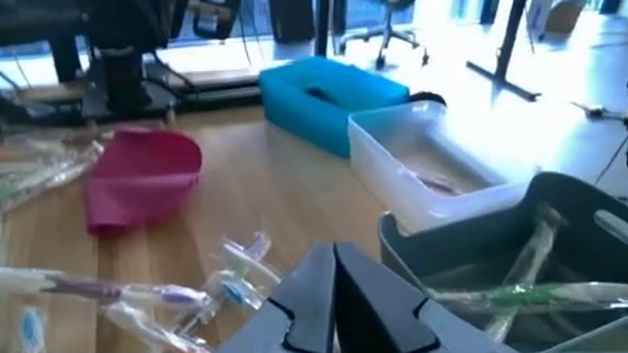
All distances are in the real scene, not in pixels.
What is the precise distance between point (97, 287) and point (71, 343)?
0.04m

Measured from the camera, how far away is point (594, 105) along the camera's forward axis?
2.89 m

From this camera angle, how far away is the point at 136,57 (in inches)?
24.31

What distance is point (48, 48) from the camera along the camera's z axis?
1046 mm

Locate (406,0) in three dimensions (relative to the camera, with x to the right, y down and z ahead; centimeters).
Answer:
(66.6, -127.5, 336.1)

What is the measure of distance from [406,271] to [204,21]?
300 mm

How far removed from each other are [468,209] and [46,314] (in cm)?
35.5

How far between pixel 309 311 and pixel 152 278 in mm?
352

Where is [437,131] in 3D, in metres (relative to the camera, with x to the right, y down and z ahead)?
(0.152, -0.056, 0.575)

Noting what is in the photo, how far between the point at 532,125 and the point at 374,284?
2.85 metres

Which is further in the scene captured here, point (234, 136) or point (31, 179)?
point (234, 136)

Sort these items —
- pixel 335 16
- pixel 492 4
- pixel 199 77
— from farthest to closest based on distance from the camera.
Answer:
pixel 492 4 > pixel 335 16 > pixel 199 77

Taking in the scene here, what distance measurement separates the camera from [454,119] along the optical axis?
0.56 meters

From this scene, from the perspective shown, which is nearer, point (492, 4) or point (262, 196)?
point (262, 196)

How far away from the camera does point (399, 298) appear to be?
0.07m

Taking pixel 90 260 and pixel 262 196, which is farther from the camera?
pixel 262 196

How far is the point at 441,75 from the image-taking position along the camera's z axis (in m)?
3.28

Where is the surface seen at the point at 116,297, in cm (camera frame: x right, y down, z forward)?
(-15.5, 9.5, 35.3)

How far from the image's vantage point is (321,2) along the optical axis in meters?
2.57

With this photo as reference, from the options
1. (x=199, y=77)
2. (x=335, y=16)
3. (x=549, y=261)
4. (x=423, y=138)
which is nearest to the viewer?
(x=549, y=261)

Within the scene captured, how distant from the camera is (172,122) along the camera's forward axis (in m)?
0.64

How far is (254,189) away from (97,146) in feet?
0.69

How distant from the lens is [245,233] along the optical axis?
445mm
